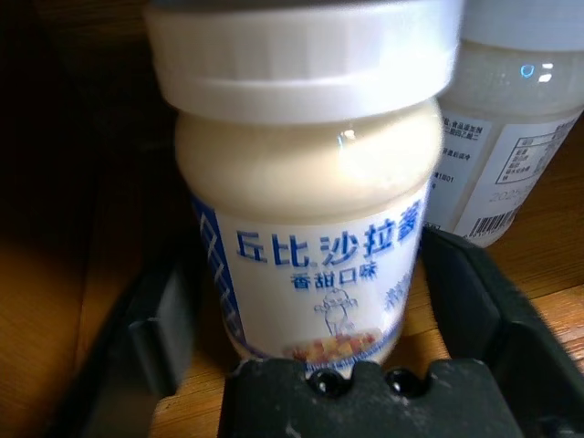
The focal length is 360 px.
depth of the spot at pixel column 366, row 168
[centimetres] Number only. 6.1
What distance separates the spot at pixel column 306, row 280 from the camera (centimetres)? Number only. 7.4
Find the depth of the spot at pixel column 318, row 242. [centimetres] Number only. 6.7
Give me the depth of the spot at pixel column 245, row 172. [centimetres] Number only. 6.1
So how far away from us is the spot at pixel column 546, row 364 in this picture (centimetres)? Number only. 6.3
What distance separates the spot at pixel column 485, row 286 from the camera (centimetres)? Number only. 7.6
Next, the distance between the spot at pixel column 306, row 280 and the spot at pixel column 485, row 286. [centimetres] Number only. 3.9
What is the distance between the camera and the spot at pixel column 354, row 224 (centimetres)? Number only. 6.6
